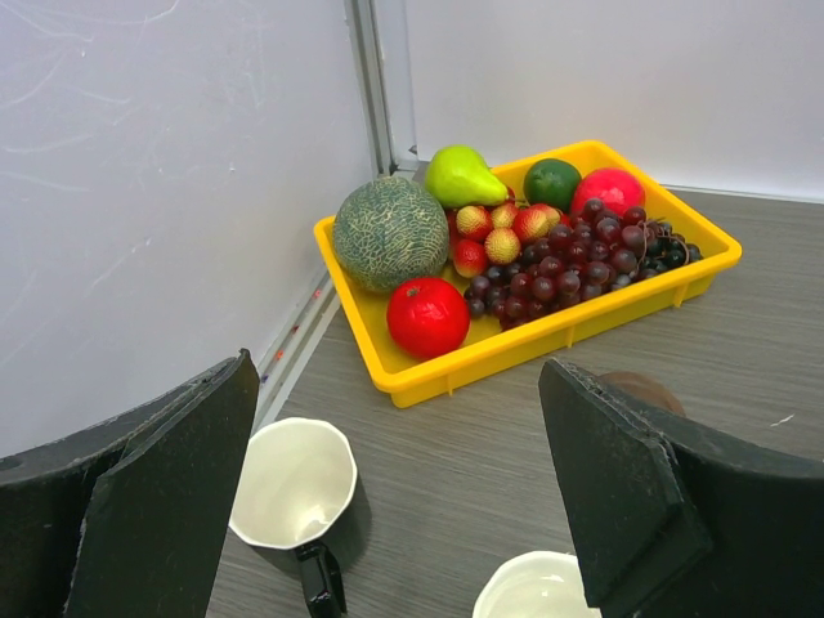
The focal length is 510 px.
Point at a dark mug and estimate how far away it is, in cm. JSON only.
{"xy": [299, 483], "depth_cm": 37.0}
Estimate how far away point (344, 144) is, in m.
0.665
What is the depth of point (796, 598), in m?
0.059
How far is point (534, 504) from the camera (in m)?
0.389
